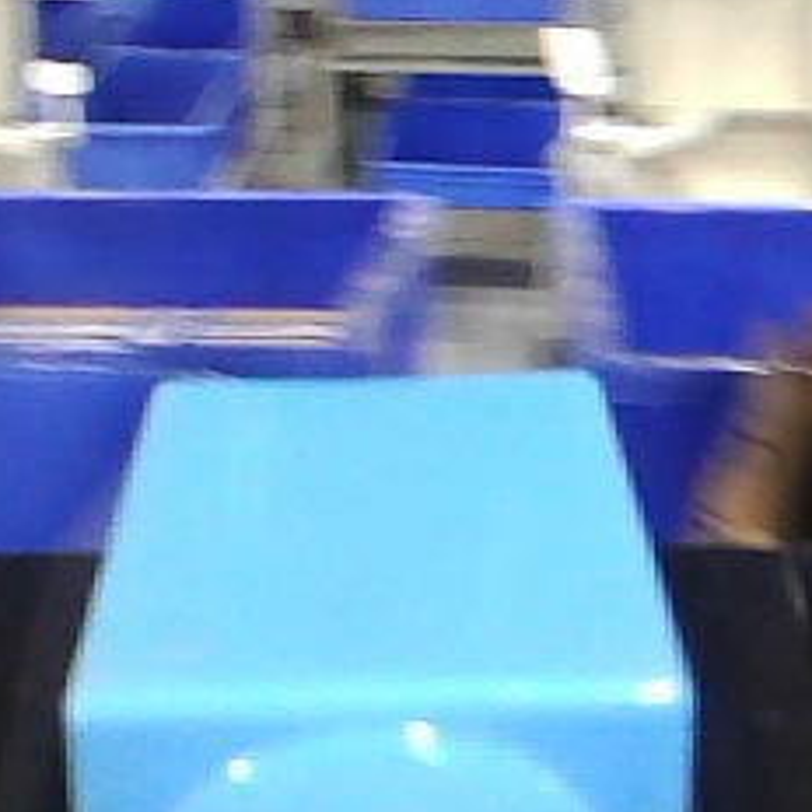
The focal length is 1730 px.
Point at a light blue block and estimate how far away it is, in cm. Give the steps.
Location: (383, 708)
Edges: (71, 738), (691, 738)
Span in pixels = 691 - 71 = 620 px
True span ~ 3.0 cm
Distance = focal length * true span / span in pixels = 1730 * 3.0 / 620 = 8.4 cm
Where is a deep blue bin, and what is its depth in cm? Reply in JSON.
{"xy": [327, 271], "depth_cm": 107.3}
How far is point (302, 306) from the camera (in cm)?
108.5
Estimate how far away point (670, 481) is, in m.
0.673
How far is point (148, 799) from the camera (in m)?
0.083
